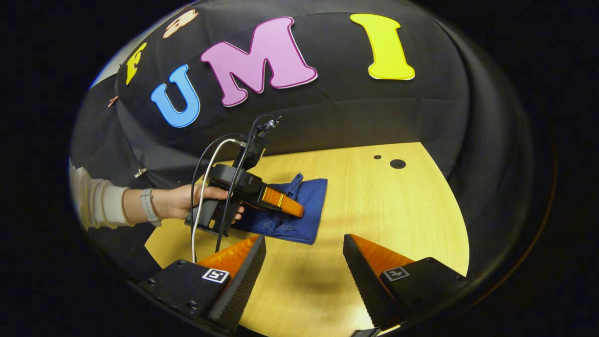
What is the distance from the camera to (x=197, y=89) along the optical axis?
1.564 ft

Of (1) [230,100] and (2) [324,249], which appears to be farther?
(1) [230,100]

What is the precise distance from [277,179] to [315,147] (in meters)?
0.217

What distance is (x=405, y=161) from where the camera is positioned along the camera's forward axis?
0.440 m

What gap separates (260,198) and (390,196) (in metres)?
0.327

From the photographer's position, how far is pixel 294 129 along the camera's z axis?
1.942 ft

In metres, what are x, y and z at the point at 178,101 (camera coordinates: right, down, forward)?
(-0.586, -0.367, 0.521)

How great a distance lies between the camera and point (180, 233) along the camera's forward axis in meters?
0.463

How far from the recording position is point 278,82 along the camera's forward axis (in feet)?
1.440

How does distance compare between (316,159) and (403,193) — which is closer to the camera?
(403,193)

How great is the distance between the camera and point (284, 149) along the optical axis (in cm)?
69.4

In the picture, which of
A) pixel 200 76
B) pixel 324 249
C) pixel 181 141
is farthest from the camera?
pixel 181 141

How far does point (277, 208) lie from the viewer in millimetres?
316

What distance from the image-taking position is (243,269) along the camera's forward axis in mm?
85

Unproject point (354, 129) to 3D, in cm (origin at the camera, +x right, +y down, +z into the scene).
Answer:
(20.2, -16.3, 53.6)

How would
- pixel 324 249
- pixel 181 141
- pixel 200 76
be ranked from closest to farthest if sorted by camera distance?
pixel 324 249 → pixel 200 76 → pixel 181 141

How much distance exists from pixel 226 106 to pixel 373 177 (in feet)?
2.039

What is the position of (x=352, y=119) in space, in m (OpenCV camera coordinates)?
(0.185, -0.195, 0.503)

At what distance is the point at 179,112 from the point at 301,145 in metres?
0.653

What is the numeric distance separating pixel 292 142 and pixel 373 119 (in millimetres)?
343

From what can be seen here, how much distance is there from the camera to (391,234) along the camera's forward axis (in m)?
0.277

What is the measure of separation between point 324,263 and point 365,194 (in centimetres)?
23.4

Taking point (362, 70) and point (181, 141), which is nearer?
point (362, 70)
